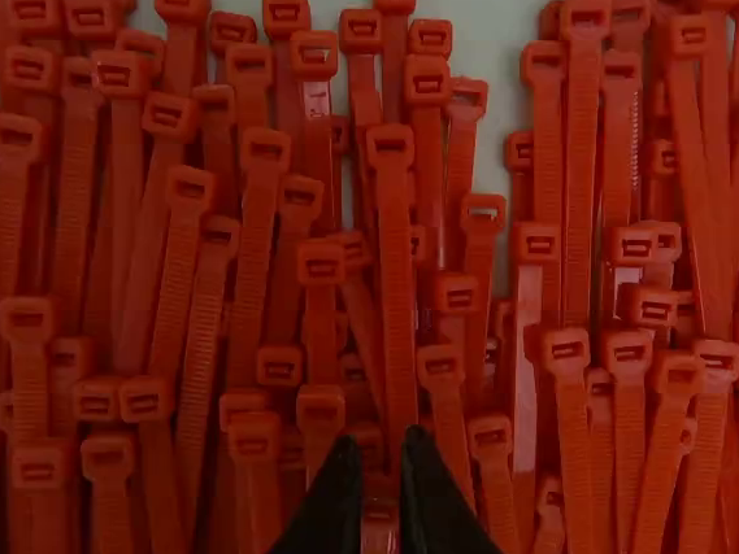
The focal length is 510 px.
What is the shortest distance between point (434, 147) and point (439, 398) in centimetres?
5.2

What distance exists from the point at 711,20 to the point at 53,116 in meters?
0.14

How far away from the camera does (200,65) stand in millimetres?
105

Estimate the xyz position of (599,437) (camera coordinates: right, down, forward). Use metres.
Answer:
(0.049, 0.034, 0.106)

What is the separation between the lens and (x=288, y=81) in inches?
4.11

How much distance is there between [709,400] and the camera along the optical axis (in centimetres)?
10.4

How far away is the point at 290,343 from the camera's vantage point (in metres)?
0.10

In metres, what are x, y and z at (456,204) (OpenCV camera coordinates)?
(0.019, -0.016, 0.109)

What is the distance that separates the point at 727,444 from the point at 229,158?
0.12 meters

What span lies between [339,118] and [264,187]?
22mm

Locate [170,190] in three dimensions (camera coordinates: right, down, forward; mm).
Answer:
(-38, -17, 98)

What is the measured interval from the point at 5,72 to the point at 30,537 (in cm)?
9.0

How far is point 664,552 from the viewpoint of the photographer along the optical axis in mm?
109

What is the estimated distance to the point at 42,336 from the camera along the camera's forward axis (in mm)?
97

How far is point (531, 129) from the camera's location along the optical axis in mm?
111

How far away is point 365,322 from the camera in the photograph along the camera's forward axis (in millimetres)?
104

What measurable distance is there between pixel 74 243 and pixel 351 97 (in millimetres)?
63

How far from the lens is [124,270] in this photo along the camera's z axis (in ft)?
0.34
